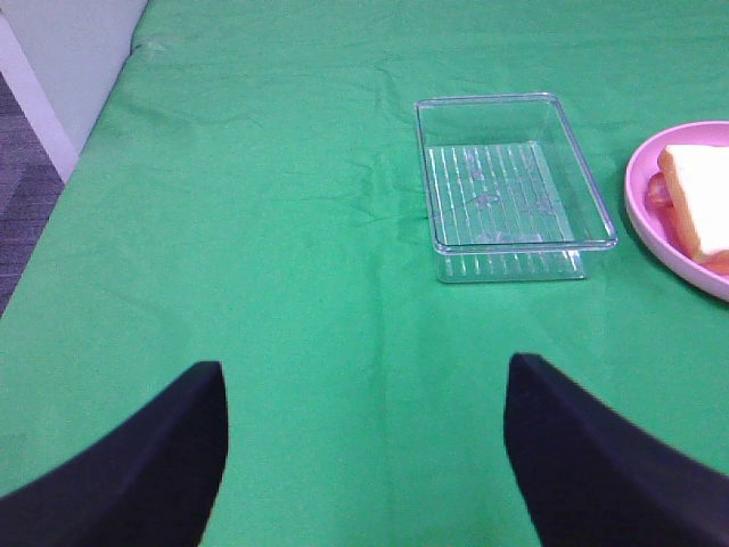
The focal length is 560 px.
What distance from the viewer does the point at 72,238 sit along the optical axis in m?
0.490

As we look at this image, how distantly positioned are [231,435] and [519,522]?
7.33 inches

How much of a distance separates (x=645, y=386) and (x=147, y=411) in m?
0.378

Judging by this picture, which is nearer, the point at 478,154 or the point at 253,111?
the point at 478,154

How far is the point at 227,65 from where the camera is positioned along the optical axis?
66.6 cm

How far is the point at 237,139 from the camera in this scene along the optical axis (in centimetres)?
57.5

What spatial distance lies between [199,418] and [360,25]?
698mm

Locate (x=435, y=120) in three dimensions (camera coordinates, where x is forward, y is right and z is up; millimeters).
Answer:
(549, 72, 125)

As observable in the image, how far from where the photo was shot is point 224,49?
68.9cm

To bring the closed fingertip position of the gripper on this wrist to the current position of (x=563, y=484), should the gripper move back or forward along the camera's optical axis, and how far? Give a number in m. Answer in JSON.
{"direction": "back", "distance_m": 0.028}

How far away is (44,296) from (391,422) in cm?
29.1

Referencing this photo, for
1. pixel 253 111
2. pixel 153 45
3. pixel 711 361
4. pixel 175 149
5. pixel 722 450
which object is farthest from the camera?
pixel 153 45

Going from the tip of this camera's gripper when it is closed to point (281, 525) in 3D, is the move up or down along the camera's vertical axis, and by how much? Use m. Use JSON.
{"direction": "down", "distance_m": 0.132}

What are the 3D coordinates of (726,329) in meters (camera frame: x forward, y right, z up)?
(0.416, 0.267, -0.060)

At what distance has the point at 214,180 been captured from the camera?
53.5cm

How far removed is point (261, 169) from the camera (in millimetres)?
545

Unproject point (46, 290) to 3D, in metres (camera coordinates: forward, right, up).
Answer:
(0.454, -0.253, -0.033)

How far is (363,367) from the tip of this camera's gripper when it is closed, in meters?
0.286

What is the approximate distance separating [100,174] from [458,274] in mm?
353

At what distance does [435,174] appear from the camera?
532mm

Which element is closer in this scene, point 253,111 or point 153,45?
point 253,111

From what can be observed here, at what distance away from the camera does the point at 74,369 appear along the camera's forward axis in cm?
40.6

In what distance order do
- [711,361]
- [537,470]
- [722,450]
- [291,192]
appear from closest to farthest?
[537,470] → [722,450] → [711,361] → [291,192]

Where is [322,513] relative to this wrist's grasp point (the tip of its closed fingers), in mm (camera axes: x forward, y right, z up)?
(218, -23, -127)

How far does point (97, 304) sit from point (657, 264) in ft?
1.465

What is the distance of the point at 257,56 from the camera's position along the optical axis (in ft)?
2.226

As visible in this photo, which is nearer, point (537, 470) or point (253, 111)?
point (537, 470)
